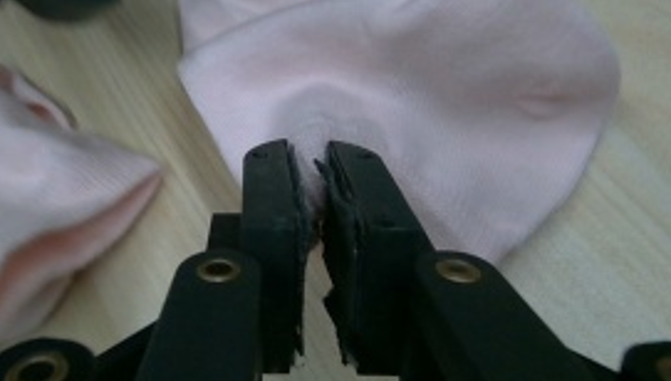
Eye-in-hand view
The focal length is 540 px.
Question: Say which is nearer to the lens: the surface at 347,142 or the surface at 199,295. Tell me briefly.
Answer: Going with the surface at 199,295.

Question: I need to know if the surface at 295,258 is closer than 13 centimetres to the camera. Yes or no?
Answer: yes

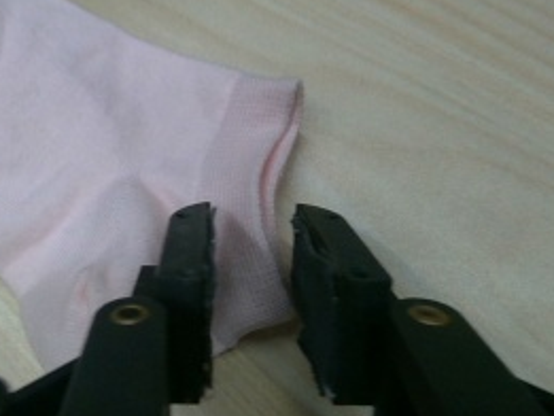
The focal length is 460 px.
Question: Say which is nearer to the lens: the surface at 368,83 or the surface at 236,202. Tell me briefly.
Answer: Going with the surface at 236,202.

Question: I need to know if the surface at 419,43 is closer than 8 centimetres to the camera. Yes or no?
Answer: no

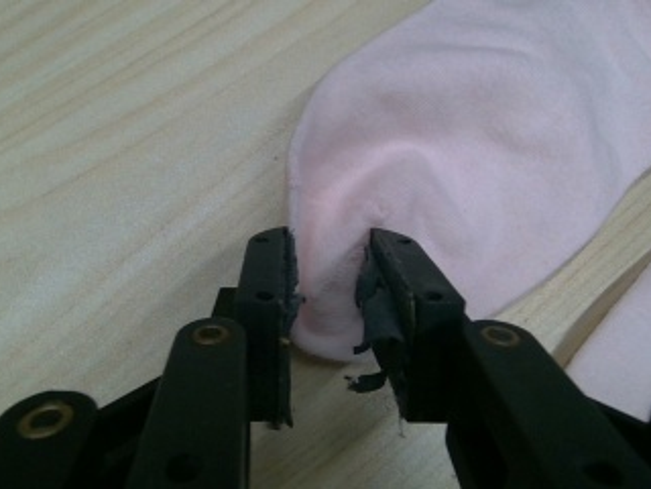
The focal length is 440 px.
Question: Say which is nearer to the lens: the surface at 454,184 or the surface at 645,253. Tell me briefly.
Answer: Going with the surface at 454,184.

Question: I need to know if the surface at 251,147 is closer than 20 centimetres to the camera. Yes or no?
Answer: yes

